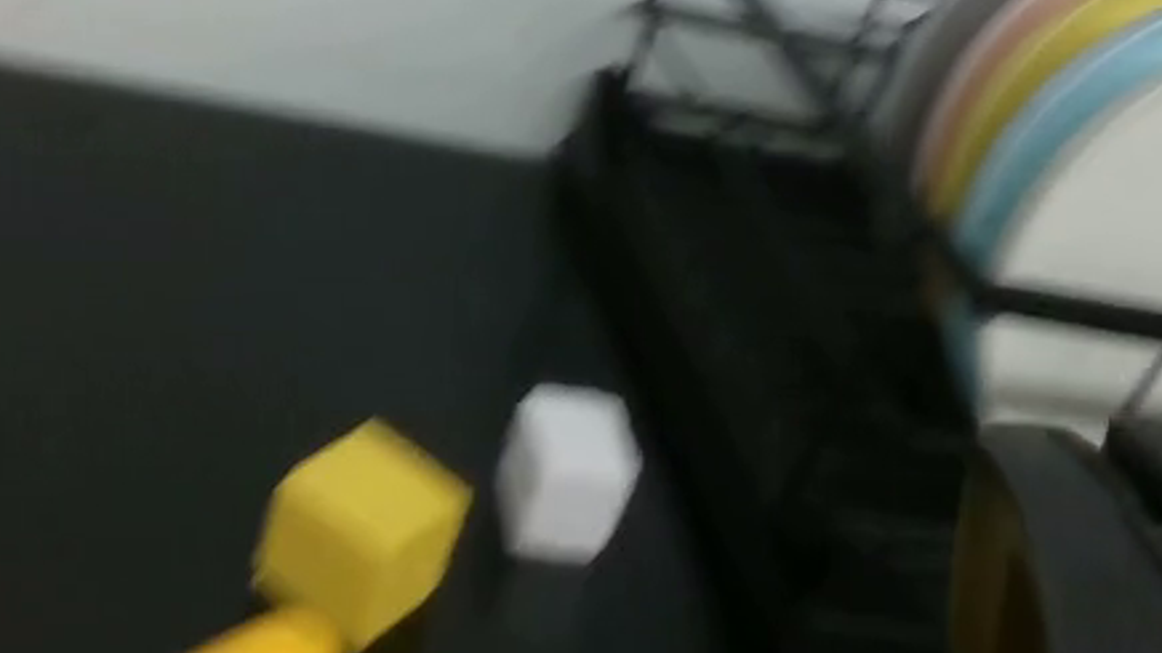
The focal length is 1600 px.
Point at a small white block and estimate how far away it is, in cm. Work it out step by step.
Pixel: (571, 459)
Opposite edges: (501, 459), (630, 491)
Size in the image = sqrt((630 - 501)**2 + (491 - 459)**2) = 133 px
Physical size ~ 4.1 cm
Depth = focal length * physical size / size in the image = 1600 * 4.1 / 133 = 49.3 cm
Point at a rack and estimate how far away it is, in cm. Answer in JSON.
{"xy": [755, 243], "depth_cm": 67.8}
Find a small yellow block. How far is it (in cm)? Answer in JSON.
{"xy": [366, 518], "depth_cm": 41.6}
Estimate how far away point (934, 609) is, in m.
0.499
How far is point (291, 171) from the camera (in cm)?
64.0
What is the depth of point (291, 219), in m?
0.607
